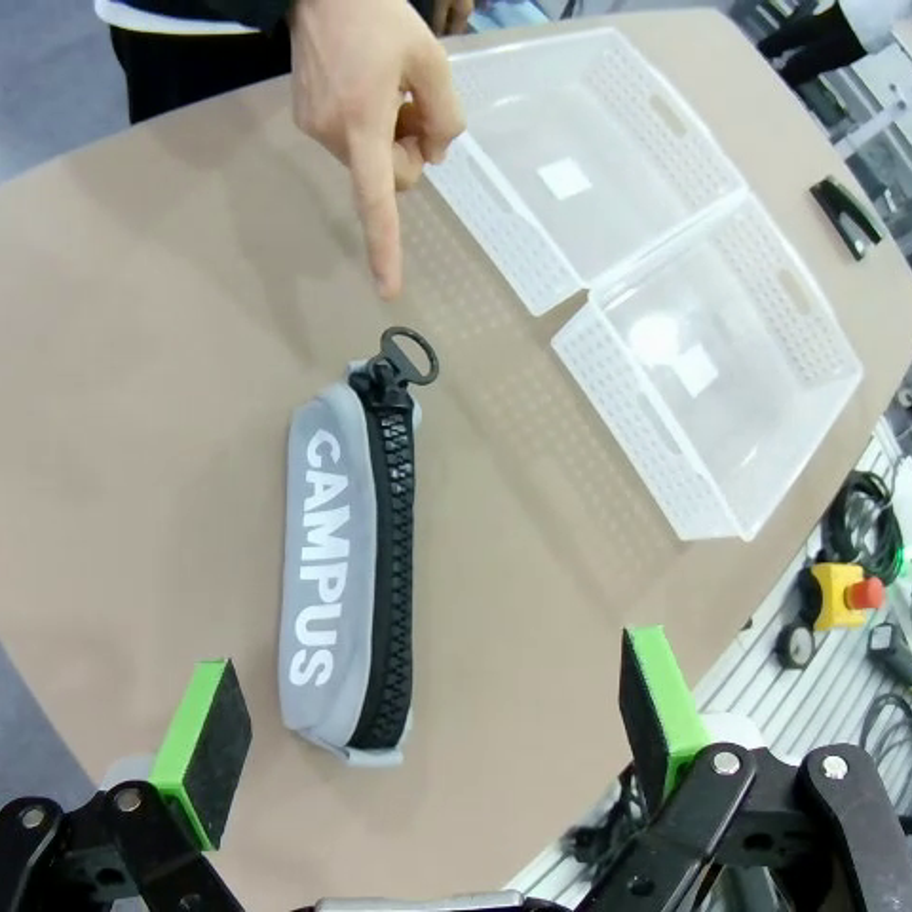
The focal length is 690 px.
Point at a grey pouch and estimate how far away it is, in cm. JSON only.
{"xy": [352, 551], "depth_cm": 37.0}
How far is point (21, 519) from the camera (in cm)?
37.3
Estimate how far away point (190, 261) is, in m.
0.45
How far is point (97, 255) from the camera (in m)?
0.43
